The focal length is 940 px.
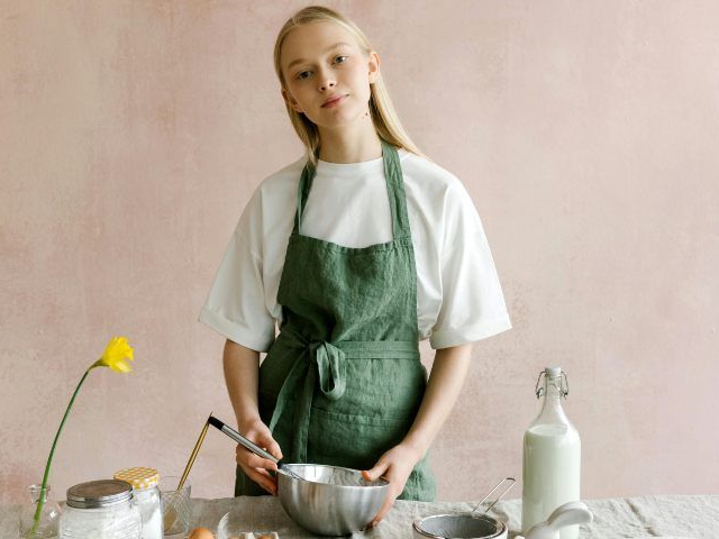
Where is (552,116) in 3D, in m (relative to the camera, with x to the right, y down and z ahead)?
(0.49, -0.39, 2.43)

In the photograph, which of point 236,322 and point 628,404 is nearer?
point 236,322

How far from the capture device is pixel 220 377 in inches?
98.1

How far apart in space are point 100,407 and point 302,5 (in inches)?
46.4

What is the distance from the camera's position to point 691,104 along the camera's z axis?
2.42 metres

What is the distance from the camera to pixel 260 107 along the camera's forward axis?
243cm

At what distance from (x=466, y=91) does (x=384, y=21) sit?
0.90ft

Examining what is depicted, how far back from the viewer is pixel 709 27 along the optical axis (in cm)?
241

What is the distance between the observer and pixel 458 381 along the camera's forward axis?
163 centimetres

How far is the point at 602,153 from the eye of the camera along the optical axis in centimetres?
243

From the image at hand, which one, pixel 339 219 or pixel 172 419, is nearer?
pixel 339 219

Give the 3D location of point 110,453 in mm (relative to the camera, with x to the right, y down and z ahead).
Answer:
(-660, 487, 2488)

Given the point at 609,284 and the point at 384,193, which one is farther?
the point at 609,284

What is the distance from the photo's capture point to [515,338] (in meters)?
2.47

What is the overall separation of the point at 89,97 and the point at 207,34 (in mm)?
347

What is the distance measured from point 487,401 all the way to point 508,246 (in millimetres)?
411

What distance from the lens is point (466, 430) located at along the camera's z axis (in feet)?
8.19

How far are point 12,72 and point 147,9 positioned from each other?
1.27 feet

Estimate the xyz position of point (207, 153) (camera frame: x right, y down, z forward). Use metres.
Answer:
(-0.39, -0.30, 2.44)

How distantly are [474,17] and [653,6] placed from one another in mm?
453

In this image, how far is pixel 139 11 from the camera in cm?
241
